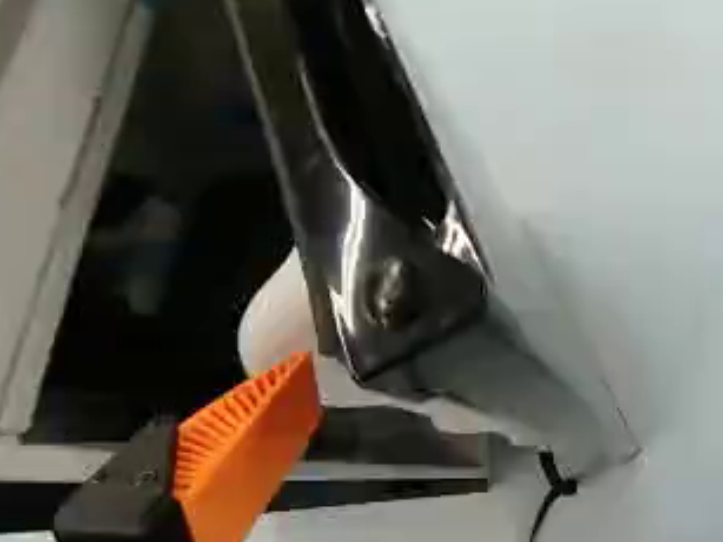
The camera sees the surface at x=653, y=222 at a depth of 84.4 cm.
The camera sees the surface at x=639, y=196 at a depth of 87.0 cm.
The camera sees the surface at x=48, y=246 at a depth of 39.2 cm.
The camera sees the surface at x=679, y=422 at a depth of 73.4 cm.
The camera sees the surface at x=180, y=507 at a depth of 13.4 cm.
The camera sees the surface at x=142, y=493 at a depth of 13.7 cm.
